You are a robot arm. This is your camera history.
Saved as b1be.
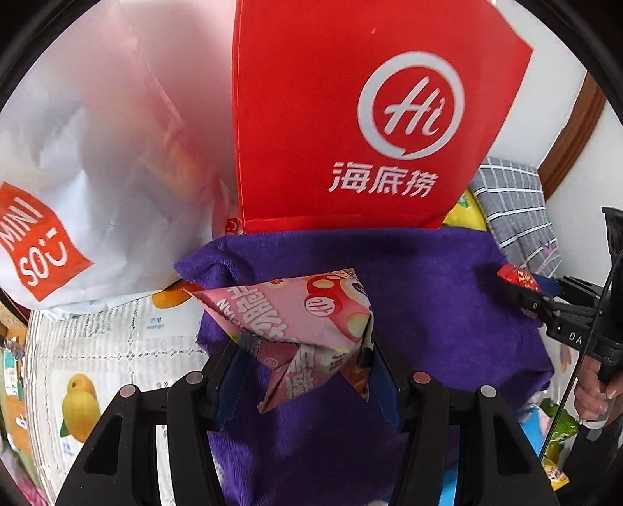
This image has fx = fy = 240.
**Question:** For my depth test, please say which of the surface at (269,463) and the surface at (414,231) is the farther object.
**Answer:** surface at (414,231)

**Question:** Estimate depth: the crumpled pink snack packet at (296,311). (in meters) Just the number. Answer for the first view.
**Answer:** 0.090

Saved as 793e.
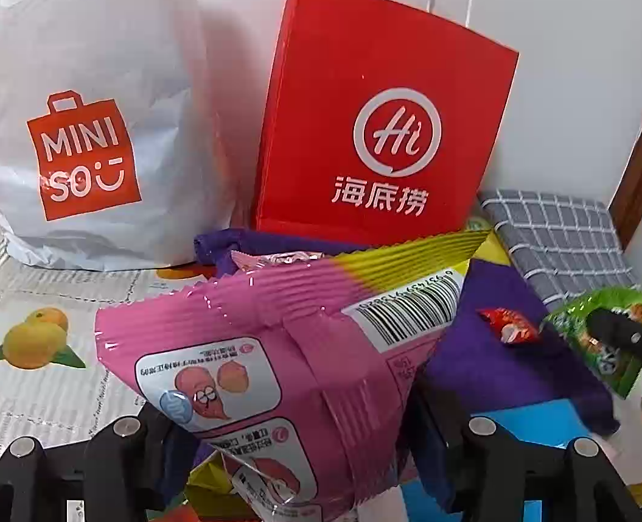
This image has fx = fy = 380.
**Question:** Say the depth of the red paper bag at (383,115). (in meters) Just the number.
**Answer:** 0.307

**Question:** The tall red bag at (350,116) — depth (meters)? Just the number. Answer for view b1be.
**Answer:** 0.121

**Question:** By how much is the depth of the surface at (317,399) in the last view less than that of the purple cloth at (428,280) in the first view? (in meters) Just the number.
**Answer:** 0.152

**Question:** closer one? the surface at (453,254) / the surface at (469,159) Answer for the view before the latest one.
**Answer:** surface at (469,159)

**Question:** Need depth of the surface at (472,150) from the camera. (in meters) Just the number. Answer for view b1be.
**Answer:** 0.152

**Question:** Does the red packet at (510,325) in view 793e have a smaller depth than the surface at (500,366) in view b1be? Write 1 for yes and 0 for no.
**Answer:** 0

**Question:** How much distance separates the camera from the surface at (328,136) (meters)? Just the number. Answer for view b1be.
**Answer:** 0.131

